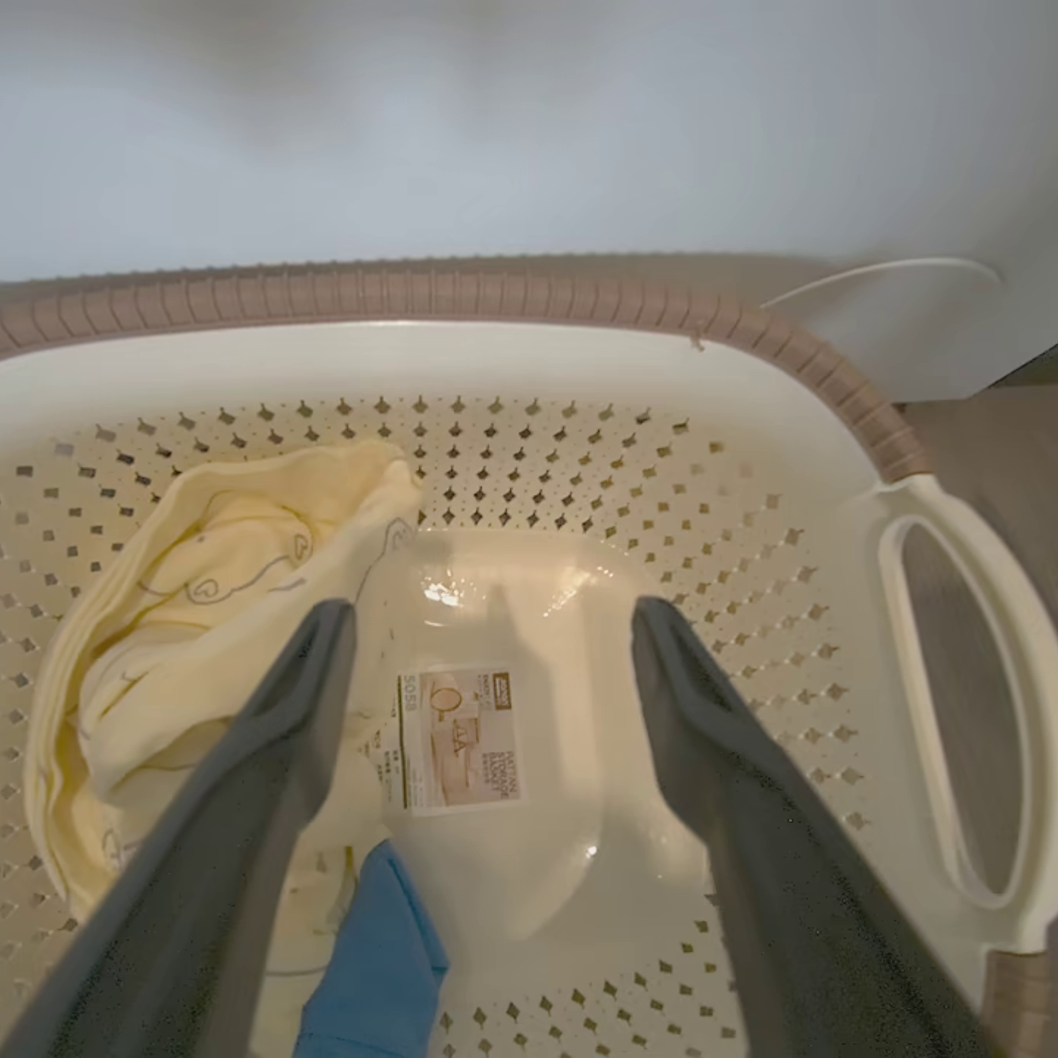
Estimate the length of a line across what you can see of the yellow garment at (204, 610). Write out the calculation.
Real size ≈ 15.1 cm
Endpoints: (29, 816), (346, 445)
Size in pixels = sqrt((346 - 29)^2 + (816 - 445)^2) = 488 px
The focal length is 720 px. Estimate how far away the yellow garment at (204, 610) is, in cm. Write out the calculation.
Depth = focal length * real size / size in pixels = 720 * 15.1 / 488 = 22.3 cm
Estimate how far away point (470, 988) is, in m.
0.26
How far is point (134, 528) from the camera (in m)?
0.26
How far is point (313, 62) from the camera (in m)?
0.13
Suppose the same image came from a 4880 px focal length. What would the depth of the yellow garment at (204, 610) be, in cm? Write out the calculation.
Depth = focal length * real size / size in pixels = 4880 * 15.1 / 488 = 151.0 cm
